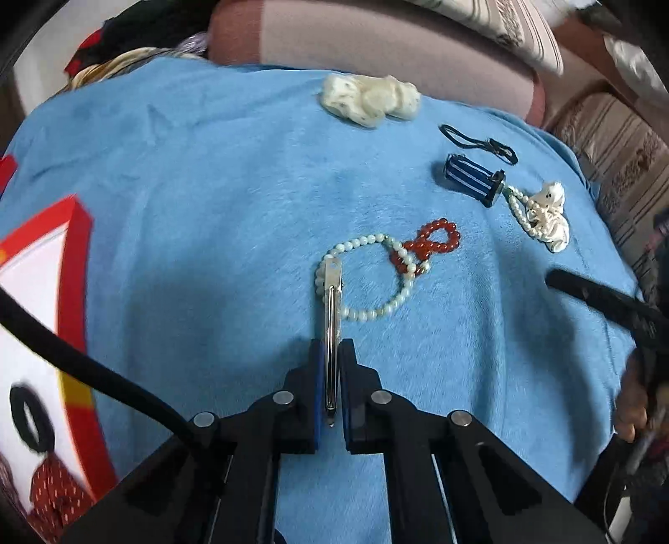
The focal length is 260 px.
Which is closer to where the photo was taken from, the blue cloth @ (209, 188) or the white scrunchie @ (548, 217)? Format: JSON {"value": "blue cloth"}
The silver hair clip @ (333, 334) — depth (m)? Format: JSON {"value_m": 0.128}
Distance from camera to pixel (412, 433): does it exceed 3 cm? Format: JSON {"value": true}
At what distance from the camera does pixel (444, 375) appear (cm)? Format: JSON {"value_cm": 13.4}
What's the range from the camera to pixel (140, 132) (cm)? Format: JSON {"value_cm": 17.9}
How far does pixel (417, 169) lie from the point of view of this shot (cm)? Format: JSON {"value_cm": 21.5}
